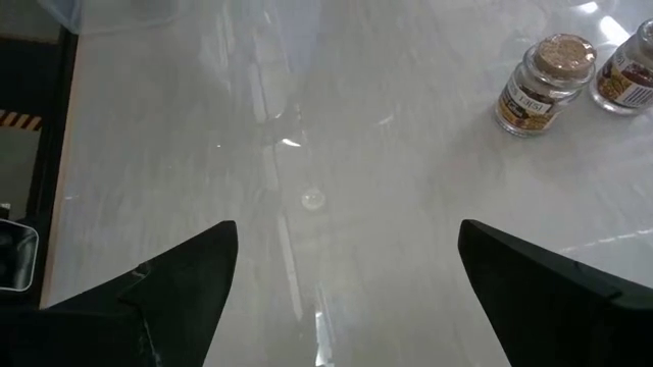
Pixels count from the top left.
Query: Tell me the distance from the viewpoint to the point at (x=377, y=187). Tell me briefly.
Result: 229 millimeters, roughly.
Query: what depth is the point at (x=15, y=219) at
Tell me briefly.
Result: Maybe 234 millimeters.
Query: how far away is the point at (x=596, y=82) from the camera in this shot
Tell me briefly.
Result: 240 millimeters.
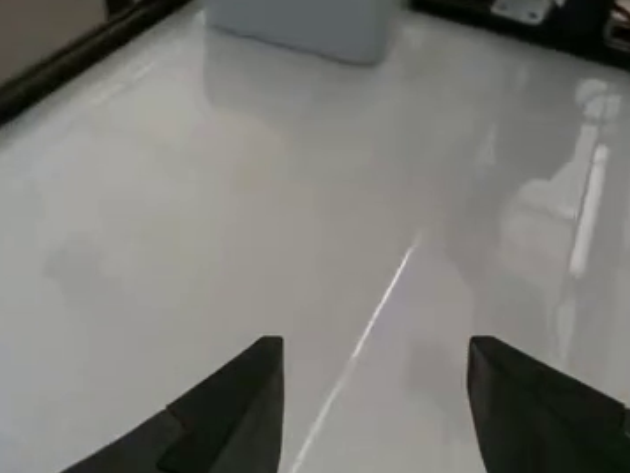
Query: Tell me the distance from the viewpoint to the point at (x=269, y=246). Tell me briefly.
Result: 348 millimeters, roughly.
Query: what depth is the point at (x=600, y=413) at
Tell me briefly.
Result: Maybe 71 millimeters.
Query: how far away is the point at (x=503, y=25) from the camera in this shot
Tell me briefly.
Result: 562 millimeters.
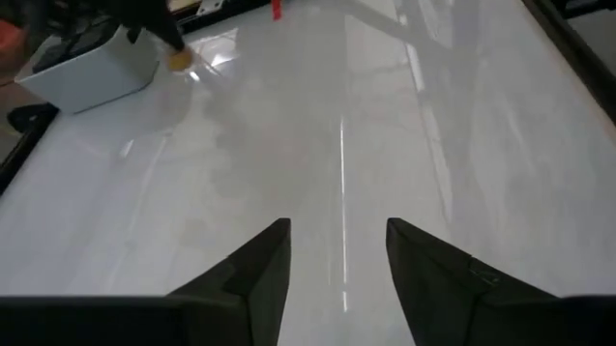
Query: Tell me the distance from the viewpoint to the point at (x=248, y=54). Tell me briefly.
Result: 442 millimeters, roughly.
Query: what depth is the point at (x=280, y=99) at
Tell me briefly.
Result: Maybe 356 millimeters.
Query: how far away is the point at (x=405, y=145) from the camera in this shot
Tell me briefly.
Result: 263 millimeters.
